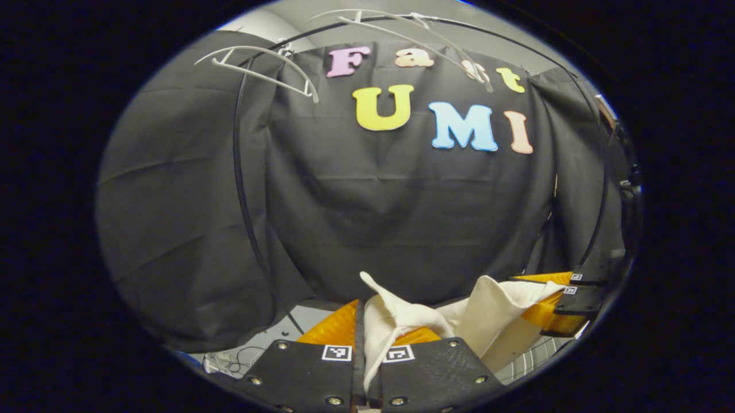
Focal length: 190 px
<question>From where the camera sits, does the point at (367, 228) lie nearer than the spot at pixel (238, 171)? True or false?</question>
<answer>False</answer>
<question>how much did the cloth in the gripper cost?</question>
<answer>I can't tell its price from a photo.</answer>
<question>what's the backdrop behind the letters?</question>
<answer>It's a dark, creased fabric sheet hung up like a curtain.</answer>
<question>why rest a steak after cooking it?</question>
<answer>Resting lets the juices settle and thicken, so less runs out when you cut it.</answer>
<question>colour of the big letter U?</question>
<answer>Yellow</answer>
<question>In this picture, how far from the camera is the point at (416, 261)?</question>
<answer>80.2 centimetres</answer>
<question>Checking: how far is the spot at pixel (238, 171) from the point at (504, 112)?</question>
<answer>119.8 centimetres</answer>
